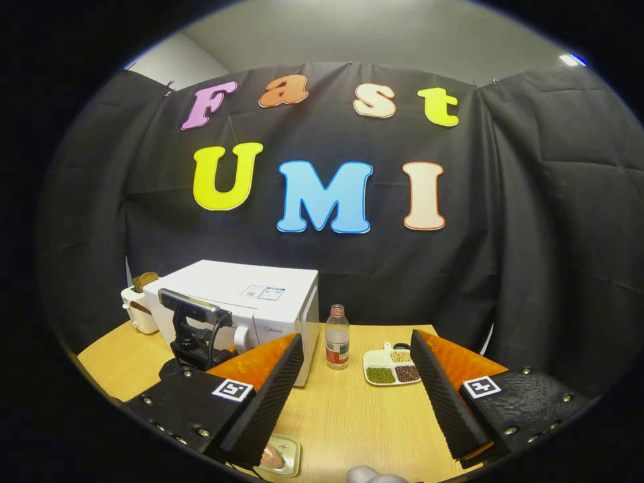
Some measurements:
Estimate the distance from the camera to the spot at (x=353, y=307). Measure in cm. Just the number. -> 79.0
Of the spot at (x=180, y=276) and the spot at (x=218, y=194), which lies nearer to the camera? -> spot at (x=180, y=276)
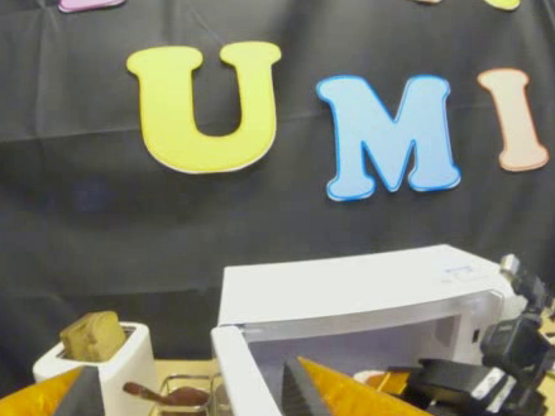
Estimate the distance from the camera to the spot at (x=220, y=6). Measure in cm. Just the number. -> 88.2
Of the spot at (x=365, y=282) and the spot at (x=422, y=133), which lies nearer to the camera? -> spot at (x=365, y=282)
